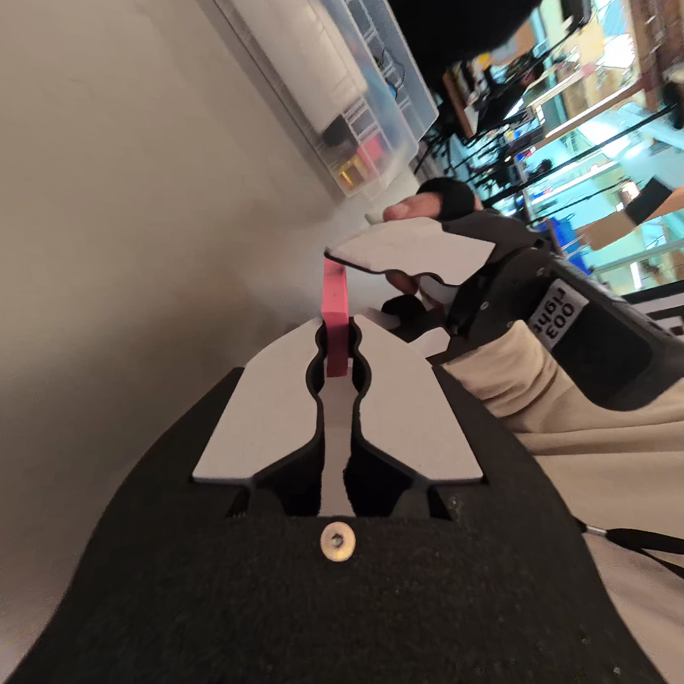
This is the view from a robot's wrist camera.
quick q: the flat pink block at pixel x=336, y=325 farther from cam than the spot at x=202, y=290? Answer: No.
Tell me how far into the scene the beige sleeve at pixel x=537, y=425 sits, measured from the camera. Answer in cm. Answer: 42 centimetres.
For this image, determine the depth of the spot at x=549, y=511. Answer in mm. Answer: 57 millimetres.
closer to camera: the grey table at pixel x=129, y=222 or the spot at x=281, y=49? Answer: The grey table at pixel x=129, y=222.
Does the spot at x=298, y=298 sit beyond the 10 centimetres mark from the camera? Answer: Yes.
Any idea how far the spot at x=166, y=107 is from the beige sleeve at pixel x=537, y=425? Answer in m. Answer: 0.54 metres.
